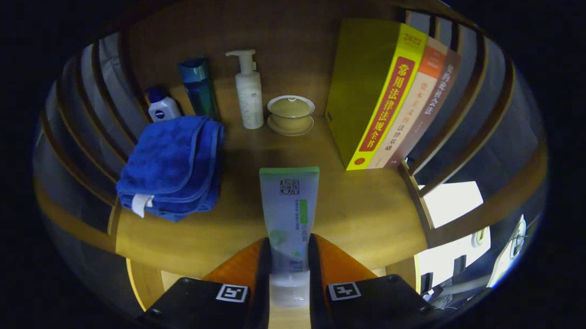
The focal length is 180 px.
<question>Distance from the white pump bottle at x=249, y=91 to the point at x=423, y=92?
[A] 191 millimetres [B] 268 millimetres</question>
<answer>B</answer>
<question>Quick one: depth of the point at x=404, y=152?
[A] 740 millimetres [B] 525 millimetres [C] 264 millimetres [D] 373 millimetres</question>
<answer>C</answer>
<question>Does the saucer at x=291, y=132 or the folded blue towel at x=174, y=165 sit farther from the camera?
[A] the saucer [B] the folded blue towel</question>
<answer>A</answer>
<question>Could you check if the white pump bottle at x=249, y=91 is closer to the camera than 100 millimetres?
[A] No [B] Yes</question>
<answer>A</answer>
